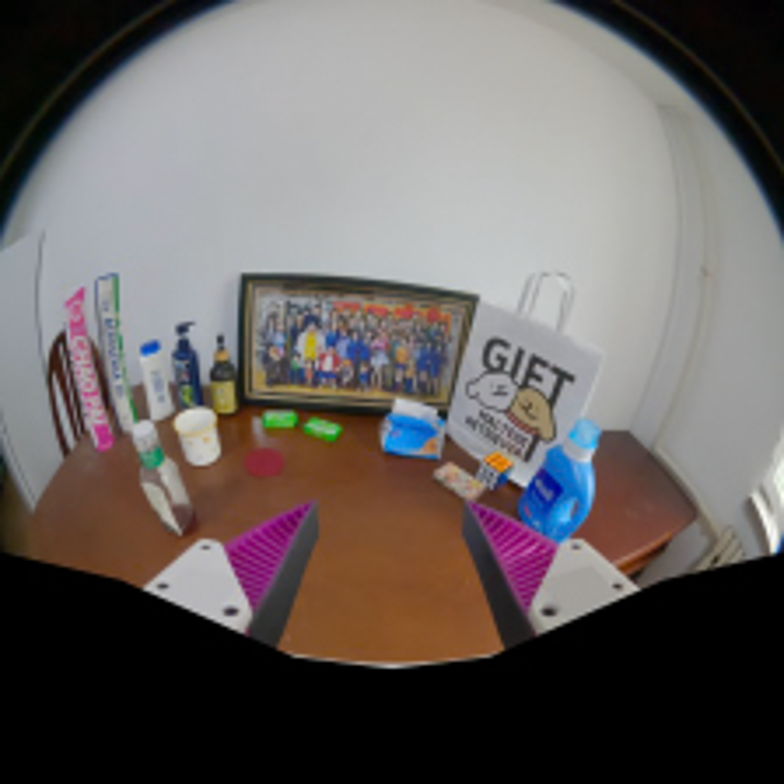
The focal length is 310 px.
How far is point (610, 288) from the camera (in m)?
0.83
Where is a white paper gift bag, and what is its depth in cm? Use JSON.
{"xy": [526, 393], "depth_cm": 58.0}
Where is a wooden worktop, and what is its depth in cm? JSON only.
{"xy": [369, 579], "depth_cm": 39.3}
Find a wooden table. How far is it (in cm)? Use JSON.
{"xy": [369, 526], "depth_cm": 48.7}
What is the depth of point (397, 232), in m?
0.70
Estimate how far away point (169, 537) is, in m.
0.36
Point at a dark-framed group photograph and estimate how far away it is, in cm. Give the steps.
Location: (351, 344)
Opposite edges: (351, 406), (359, 280)
Size in the image = √((359 − 351)² + (406 − 280)²) = 126 px
Real size ≈ 32.0 cm
Distance = focal length × real size ÷ size in the image = 310 × 32.0 ÷ 126 = 78.7 cm
